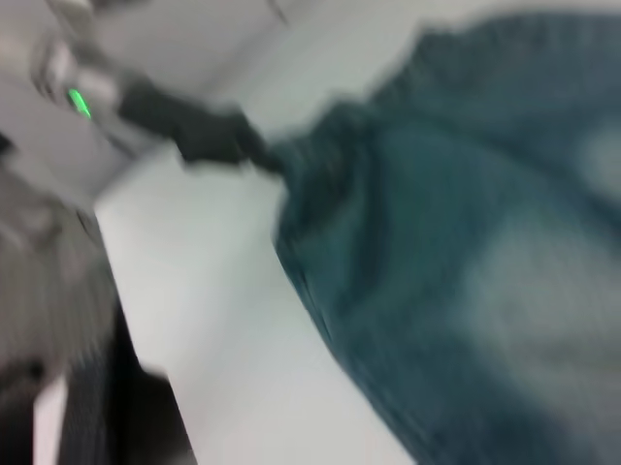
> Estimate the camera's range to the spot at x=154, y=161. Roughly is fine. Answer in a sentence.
It's roughly 81 cm from the lens.
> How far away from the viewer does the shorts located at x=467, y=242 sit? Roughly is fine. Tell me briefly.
Depth: 38 cm.
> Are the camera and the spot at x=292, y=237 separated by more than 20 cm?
Yep.
